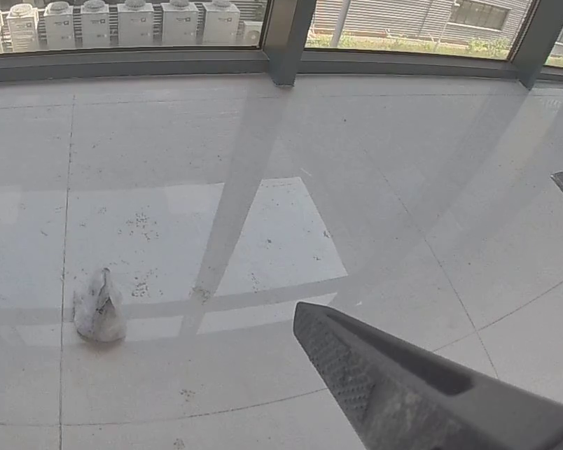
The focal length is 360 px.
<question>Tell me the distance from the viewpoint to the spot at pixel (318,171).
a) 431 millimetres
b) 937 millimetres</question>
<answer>b</answer>
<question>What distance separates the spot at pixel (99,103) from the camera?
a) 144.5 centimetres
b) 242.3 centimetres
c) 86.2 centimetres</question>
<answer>c</answer>
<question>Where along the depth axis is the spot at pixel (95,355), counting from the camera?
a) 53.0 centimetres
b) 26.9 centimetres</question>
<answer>a</answer>
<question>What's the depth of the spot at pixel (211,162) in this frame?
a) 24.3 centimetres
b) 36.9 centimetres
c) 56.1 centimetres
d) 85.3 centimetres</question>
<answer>d</answer>
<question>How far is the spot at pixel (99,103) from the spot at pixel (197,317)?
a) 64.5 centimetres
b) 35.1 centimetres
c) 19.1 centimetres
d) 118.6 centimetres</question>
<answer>a</answer>
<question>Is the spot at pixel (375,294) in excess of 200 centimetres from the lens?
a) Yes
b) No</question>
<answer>b</answer>
